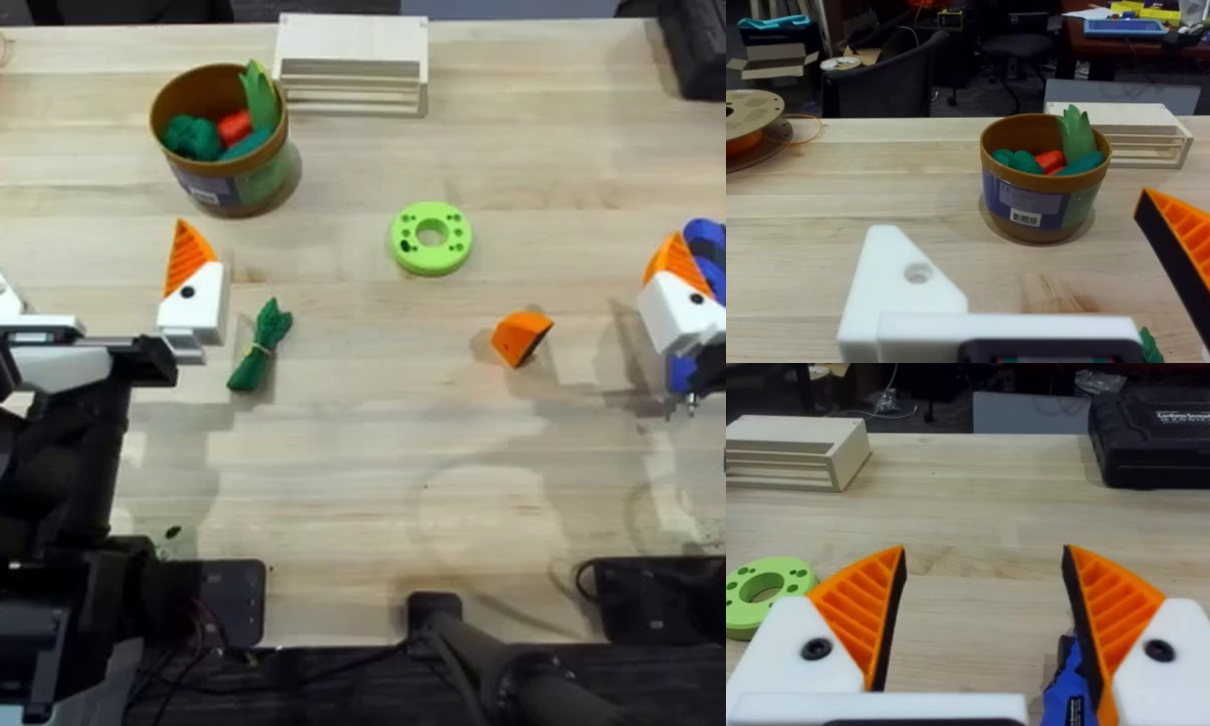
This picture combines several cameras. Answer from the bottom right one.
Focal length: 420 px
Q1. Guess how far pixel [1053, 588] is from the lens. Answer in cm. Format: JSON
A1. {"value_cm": 38.9}

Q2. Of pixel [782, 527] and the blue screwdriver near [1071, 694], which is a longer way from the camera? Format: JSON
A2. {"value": "pixel [782, 527]"}

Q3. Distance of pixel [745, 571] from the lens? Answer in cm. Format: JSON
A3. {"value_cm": 40.3}

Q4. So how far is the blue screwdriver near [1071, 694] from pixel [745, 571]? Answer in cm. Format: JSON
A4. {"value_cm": 31.5}

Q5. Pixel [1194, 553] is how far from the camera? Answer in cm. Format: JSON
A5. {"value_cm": 41.4}

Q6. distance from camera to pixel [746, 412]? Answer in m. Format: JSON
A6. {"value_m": 1.153}

